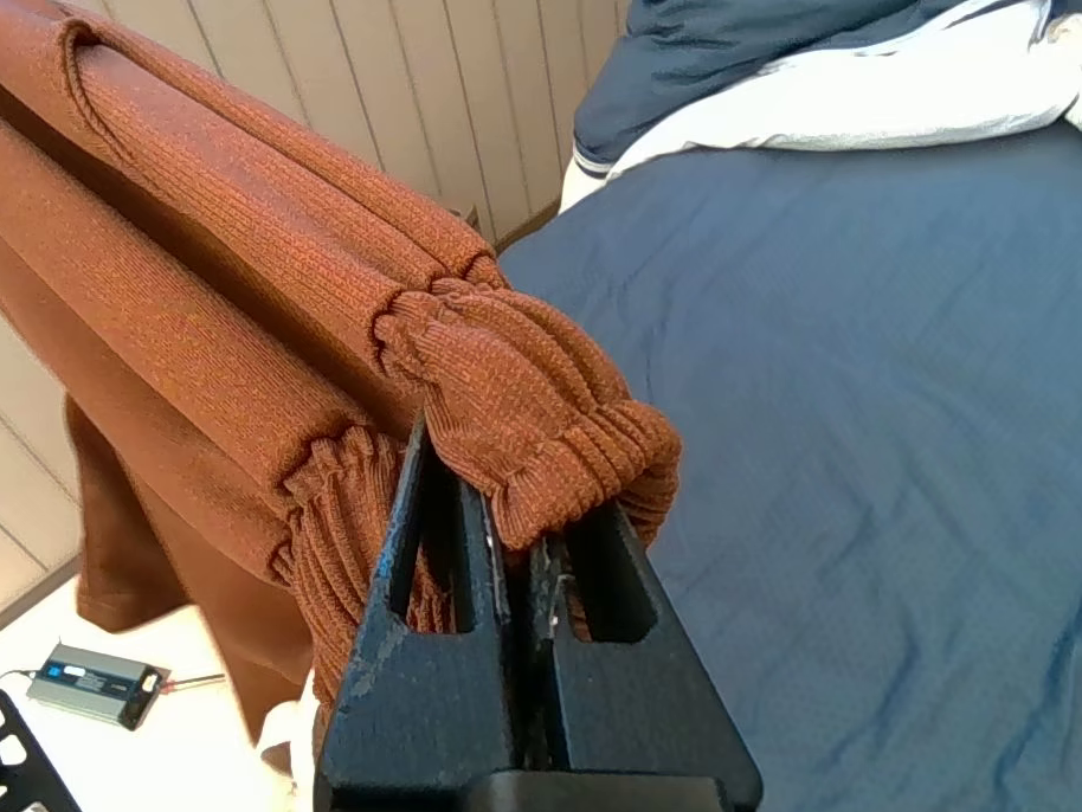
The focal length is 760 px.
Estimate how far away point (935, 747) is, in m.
0.444
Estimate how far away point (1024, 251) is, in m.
0.648
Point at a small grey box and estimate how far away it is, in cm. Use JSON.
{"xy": [94, 683], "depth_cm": 131.5}
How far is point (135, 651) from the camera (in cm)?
137.8
